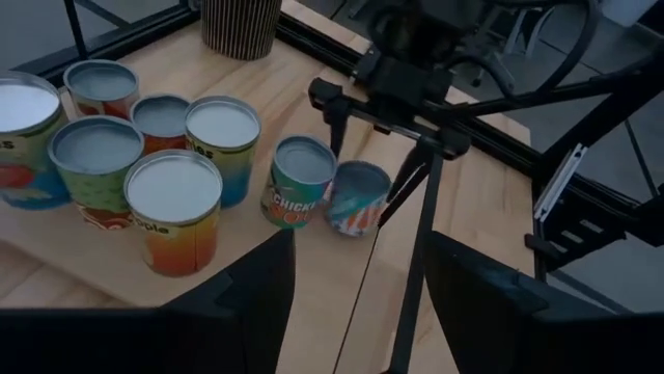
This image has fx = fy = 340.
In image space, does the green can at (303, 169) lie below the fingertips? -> No.
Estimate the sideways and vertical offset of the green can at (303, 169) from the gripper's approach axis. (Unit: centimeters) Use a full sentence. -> The sideways and vertical offset from the gripper's axis to the green can at (303, 169) is 4.1 centimeters to the left and 3.9 centimeters down.
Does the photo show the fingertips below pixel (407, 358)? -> No.
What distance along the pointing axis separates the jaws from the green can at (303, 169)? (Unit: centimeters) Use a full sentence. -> To be level with the green can at (303, 169), the gripper must still advance 22.1 centimeters.
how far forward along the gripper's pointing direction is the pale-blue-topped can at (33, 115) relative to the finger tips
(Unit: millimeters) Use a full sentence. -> In the gripper's forward direction, the gap from the tips to the pale-blue-topped can at (33, 115) measures 163 millimeters.
